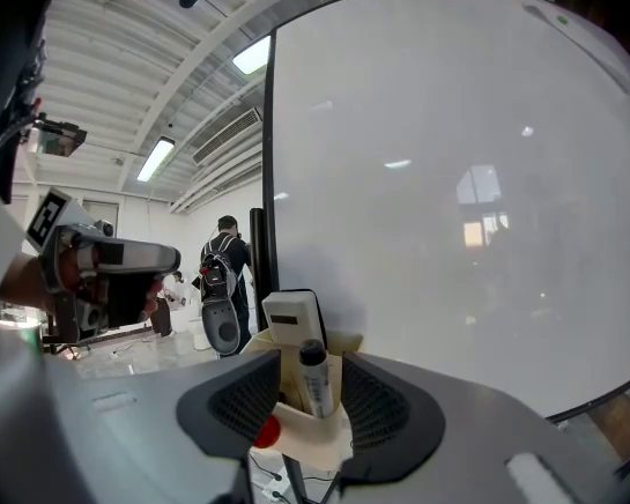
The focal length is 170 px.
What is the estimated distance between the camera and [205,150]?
2012 mm

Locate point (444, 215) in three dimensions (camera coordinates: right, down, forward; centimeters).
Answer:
(13.4, -4.0, 15.7)

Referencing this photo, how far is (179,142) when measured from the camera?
1.877m

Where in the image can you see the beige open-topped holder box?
(330, 432)

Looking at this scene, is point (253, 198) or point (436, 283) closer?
point (436, 283)

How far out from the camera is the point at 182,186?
3.009 meters

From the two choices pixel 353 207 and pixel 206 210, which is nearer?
pixel 353 207

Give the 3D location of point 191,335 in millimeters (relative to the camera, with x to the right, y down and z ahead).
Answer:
(-2074, 1377, 2342)

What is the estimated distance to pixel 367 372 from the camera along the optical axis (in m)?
0.072

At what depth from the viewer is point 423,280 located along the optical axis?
165 millimetres

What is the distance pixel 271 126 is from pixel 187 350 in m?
2.997

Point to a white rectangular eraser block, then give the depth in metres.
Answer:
(293, 315), 0.159 metres

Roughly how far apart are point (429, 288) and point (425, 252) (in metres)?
0.038

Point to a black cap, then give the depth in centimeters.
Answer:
(311, 353), 8.9 centimeters

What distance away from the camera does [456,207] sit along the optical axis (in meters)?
0.152

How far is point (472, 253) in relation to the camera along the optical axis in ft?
0.471

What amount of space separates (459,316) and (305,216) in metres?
0.214

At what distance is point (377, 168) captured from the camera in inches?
7.43

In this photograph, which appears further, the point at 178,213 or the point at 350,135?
the point at 178,213

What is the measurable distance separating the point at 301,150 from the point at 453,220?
212 millimetres

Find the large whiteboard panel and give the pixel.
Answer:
(460,204)
